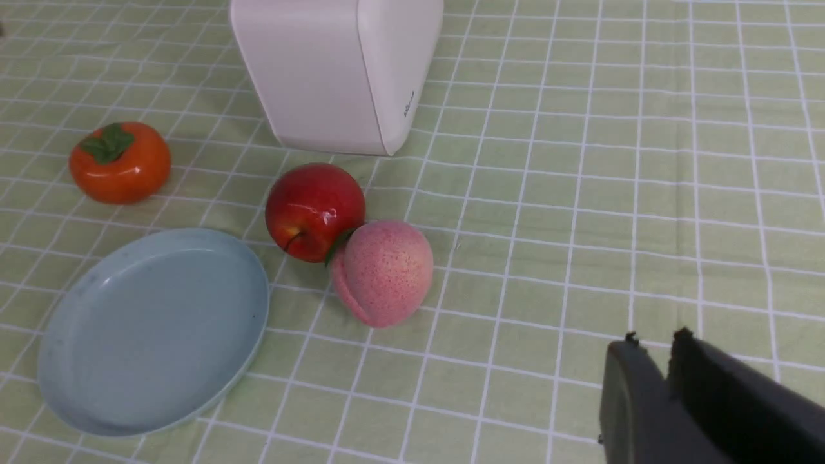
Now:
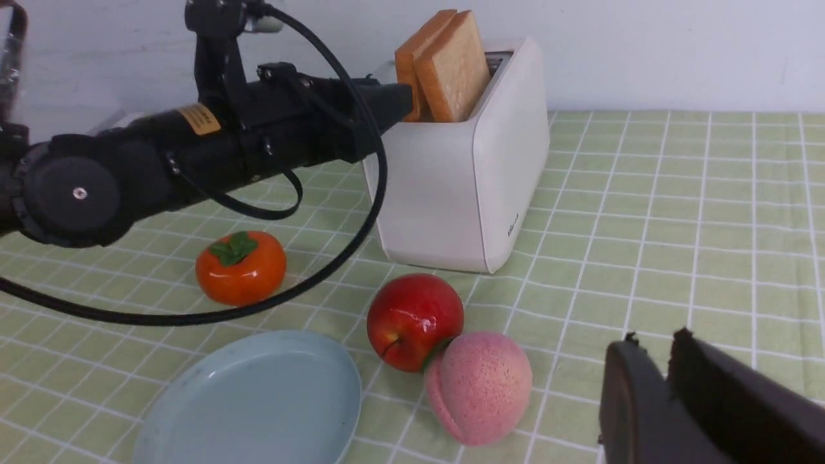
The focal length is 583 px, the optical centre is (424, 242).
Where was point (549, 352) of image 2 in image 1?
[450, 231]
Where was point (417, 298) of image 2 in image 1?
[314, 191]
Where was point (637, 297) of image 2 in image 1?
[531, 170]
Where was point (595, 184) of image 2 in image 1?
[492, 52]
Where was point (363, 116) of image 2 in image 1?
moved
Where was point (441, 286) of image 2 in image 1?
[339, 176]
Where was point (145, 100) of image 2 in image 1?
out of view
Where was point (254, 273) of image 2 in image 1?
[136, 169]
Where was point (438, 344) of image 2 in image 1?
[340, 236]
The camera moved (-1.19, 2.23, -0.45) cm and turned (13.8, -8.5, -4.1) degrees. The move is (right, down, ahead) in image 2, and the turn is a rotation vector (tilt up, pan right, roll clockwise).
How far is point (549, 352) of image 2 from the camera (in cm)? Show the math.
Match in image 1: (450, 231)
Lens distortion: small
With the camera's turn undone = (450, 231) rotated by (-13.8, 8.5, 4.1) degrees = (536, 380)
Shift in y = 380 - 352 = 28 px
Pixels from centre = 380 - 242 = 138 px
Depth = (focal length · move down - pixels from centre · move ahead) / shift = (583 · 2.23 - 138 · (-0.45)) / 28 = (1300.09 - (-62.1)) / 28 = 1362.19 / 28 = 48.6 cm
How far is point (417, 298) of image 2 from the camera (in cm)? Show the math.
Match in image 1: (314, 191)
Lens distortion: small
With the camera's turn undone = (314, 191) rotated by (-13.8, 8.5, 4.1) degrees = (400, 327)
Shift in y = 327 - 298 = 29 px
Pixels from centre = 327 - 242 = 85 px
Depth = (focal length · move down - pixels from centre · move ahead) / shift = (583 · 2.23 - 85 · (-0.45)) / 29 = (1300.09 - (-38.25)) / 29 = 1338.34 / 29 = 46.1 cm
